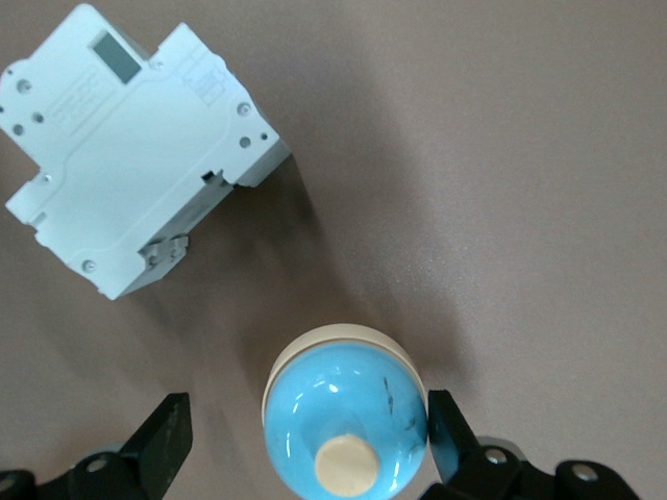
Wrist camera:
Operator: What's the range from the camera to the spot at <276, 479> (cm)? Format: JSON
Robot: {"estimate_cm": 16.7}
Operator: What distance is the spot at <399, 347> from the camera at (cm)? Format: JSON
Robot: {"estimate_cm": 15.2}
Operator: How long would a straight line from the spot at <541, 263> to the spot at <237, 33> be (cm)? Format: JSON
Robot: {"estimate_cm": 14.3}
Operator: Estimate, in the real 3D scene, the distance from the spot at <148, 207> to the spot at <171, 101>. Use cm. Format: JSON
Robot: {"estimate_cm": 3.2}
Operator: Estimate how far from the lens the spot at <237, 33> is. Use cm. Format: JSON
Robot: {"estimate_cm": 14.6}
